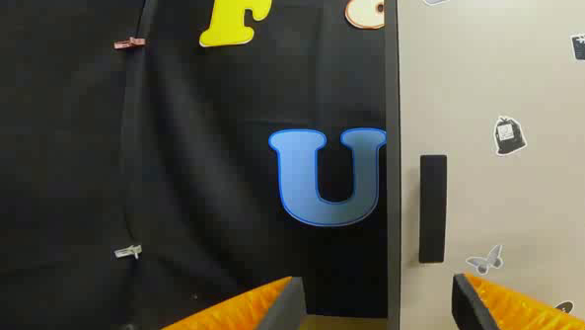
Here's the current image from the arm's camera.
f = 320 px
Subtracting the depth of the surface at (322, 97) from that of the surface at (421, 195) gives -0.498 meters.
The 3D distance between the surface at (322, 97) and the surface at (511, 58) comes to 0.580 meters.
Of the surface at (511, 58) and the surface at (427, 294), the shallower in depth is the surface at (511, 58).
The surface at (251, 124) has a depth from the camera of 0.883 meters.
